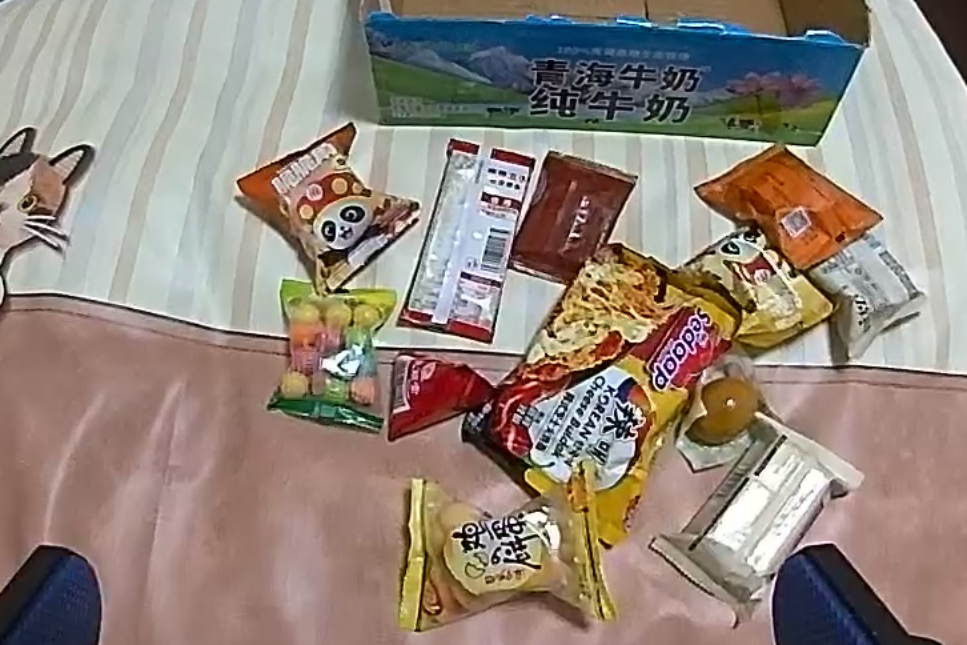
Q: Estimate how far from the lens the long red-and-silver sachet is. [cm] A rough figure will do. Answer in a sentence.
A: That's 54 cm.
Q: Estimate how far from the lens the open cardboard box is. [cm] A rough figure will do. Answer in a sentence.
A: That's 52 cm.
Q: Estimate how far from the lens the pink-and-striped blanket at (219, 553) is. [cm] A rough figure will do. Answer in a sentence.
A: That's 47 cm.
Q: Estimate how far from the lens the yellow bag at (758, 287) is. [cm] A rough figure will do. Answer in a sentence.
A: That's 48 cm.
Q: Estimate how far from the lens the dark red flat pouch is. [cm] A rough figure will do. Answer in a sentence.
A: That's 54 cm.
Q: Estimate how far from the lens the big noodle bag at (598, 387) is. [cm] A rough figure will do. Answer in a sentence.
A: That's 47 cm.
Q: Which has the lower depth value, the yellow pastry pack or the small red triangular packet at (432, 393)? Tell me briefly.
A: the yellow pastry pack
